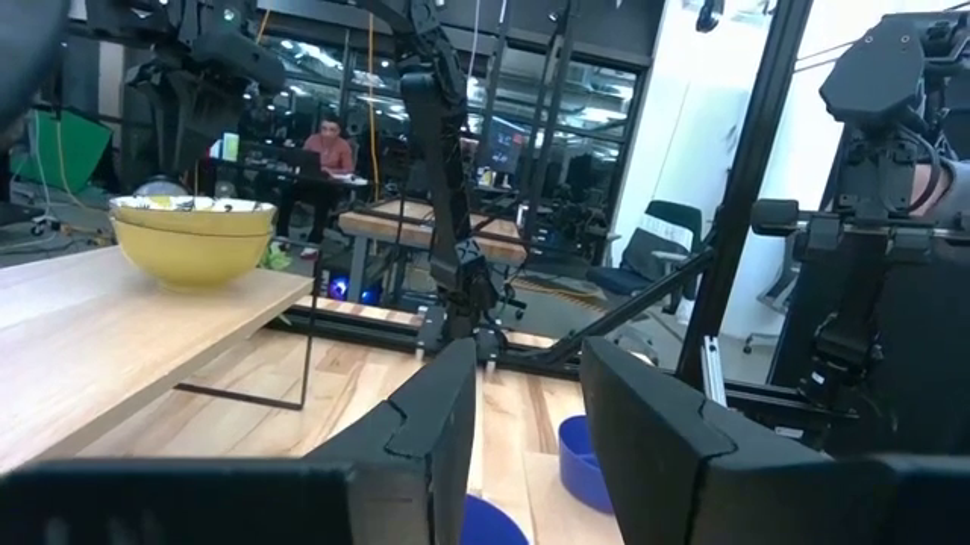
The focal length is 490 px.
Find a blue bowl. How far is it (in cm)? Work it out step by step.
Location: (581, 476)
Opposite edges: (565, 420), (590, 506)
Span in pixels = sqrt((590 - 565)^2 + (506 - 420)^2) = 90 px
True span: about 9.4 cm
Depth = focal length * true span / span in pixels = 490 * 9.4 / 90 = 51.2 cm
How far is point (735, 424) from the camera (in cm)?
6.7
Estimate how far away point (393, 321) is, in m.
0.866
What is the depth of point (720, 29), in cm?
389.8
